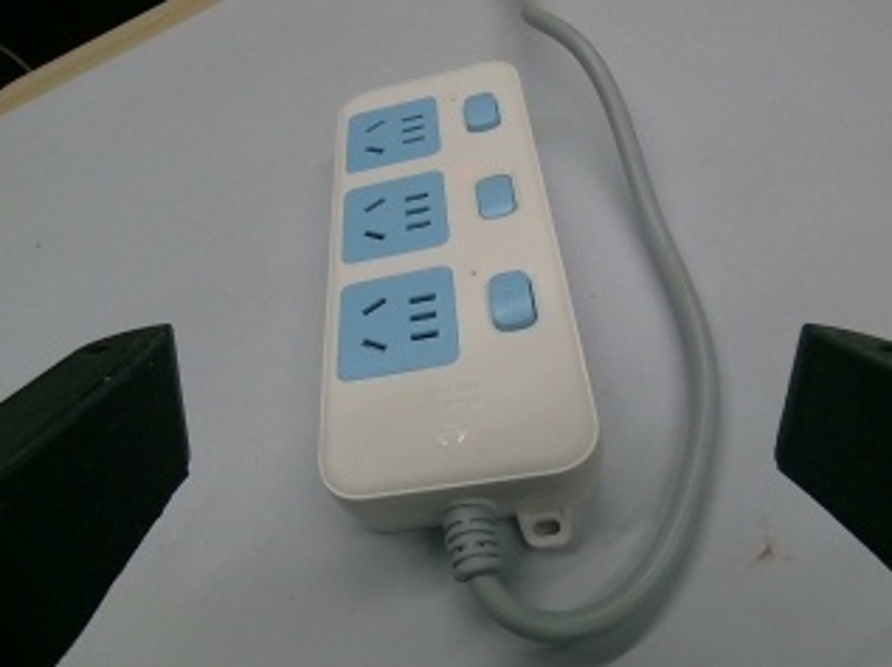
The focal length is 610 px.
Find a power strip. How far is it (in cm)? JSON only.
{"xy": [460, 415], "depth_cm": 15.3}
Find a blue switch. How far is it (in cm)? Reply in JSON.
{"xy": [513, 302], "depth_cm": 16.5}
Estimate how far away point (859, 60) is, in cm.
22.6
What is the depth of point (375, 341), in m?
0.171
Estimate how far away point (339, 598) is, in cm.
16.6
